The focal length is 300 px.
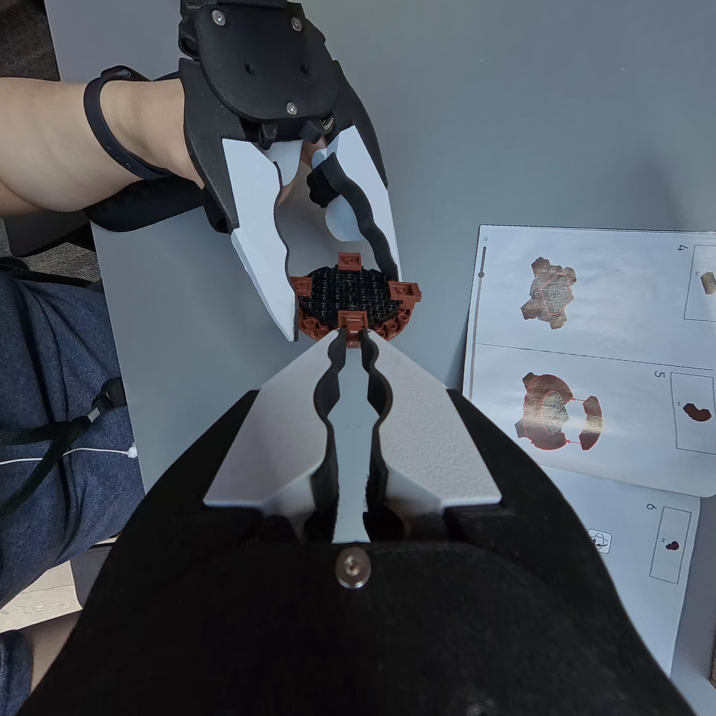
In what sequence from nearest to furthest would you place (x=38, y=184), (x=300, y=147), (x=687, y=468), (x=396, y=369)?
(x=396, y=369) < (x=300, y=147) < (x=687, y=468) < (x=38, y=184)

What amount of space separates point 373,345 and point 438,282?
0.164 meters

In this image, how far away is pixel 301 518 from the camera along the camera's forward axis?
7.3 cm

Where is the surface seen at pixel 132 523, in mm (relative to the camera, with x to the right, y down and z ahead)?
(-45, 33, 60)

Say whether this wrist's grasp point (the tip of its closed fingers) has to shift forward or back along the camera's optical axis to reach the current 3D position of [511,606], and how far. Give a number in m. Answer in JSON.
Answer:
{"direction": "back", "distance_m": 0.108}

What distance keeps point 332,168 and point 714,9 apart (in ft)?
1.016

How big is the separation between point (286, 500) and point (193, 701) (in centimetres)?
3.1

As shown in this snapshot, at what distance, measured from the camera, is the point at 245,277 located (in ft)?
0.966

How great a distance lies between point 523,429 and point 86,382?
41.1cm

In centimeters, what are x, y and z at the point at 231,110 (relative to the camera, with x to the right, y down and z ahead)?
(-6.0, -11.8, 14.4)

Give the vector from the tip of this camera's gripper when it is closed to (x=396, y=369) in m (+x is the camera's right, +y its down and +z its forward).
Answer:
(0.015, 0.017, -0.048)

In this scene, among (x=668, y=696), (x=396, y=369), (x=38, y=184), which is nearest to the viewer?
(x=668, y=696)

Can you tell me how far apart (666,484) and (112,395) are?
1.601 feet

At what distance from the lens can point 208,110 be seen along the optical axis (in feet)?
0.456

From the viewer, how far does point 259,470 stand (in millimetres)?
71

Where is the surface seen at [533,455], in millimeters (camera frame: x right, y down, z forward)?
(133, 74, 228)

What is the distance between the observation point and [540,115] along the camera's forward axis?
24.2 cm

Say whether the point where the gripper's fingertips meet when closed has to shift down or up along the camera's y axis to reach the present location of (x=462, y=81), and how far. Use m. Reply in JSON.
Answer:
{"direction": "up", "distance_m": 0.220}

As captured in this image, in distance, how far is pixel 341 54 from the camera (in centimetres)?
27.5

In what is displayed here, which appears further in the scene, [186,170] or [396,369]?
[186,170]

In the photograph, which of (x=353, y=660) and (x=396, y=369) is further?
(x=396, y=369)

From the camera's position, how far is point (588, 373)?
0.228 metres

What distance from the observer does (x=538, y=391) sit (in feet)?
0.752

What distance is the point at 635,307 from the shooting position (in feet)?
0.747

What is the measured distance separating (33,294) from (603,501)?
561mm

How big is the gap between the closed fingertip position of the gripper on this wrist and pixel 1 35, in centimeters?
240.6

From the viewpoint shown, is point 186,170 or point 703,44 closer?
point 186,170
